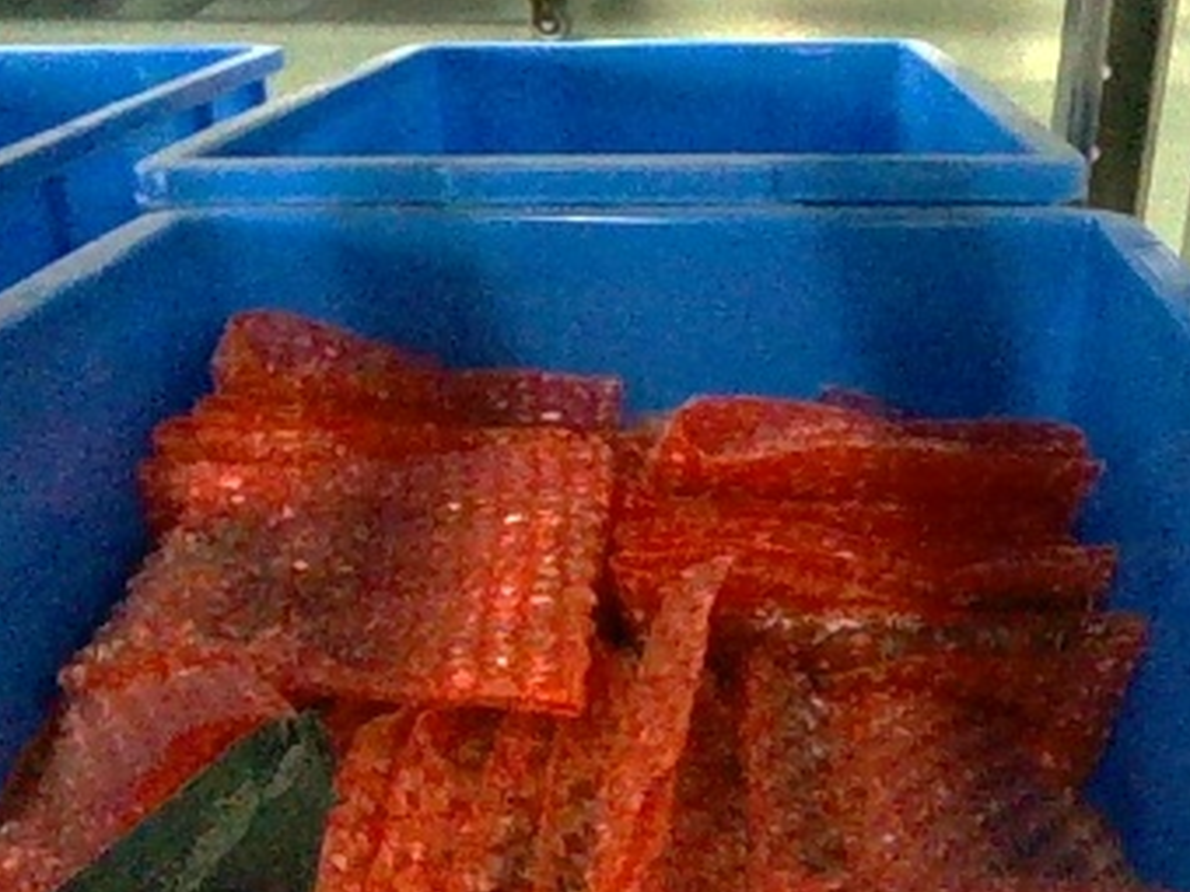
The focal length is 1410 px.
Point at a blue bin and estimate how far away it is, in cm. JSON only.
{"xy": [463, 120], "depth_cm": 94.6}
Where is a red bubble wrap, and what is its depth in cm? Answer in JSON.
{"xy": [432, 582], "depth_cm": 38.5}
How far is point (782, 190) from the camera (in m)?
0.520
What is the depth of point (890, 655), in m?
0.403
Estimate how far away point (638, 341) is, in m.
0.518
